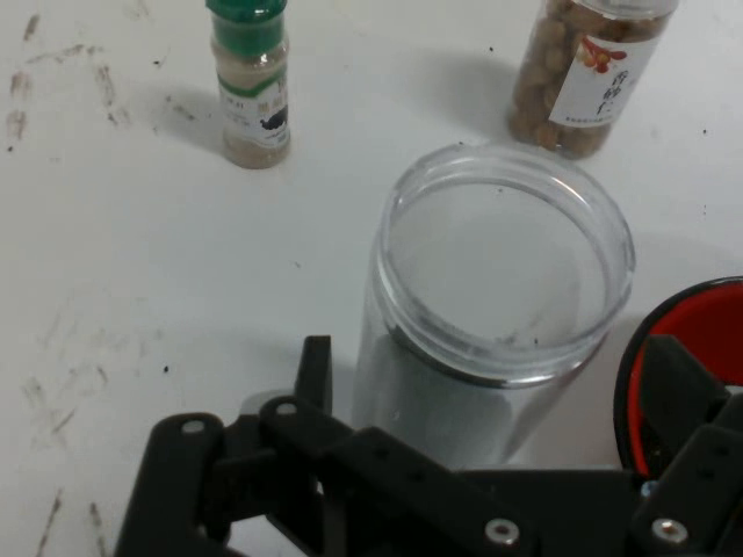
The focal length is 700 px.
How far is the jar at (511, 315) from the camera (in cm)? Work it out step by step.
Real span ≈ 6.2 cm
Edges: (371, 253), (596, 353)
Apparent span = sqrt((596 - 371)^2 + (353 - 253)^2) = 246 px
Depth = focal length * real span / apparent span = 700 * 6.2 / 246 = 17.6 cm
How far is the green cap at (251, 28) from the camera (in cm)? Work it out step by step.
Real span ≈ 3.1 cm
Edges: (214, 28), (282, 28)
Apparent span = 282 - 214 = 68 px
Depth = focal length * real span / apparent span = 700 * 3.1 / 68 = 31.9 cm
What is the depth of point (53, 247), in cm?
35.8
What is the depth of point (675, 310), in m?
0.299
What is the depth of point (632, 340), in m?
0.291
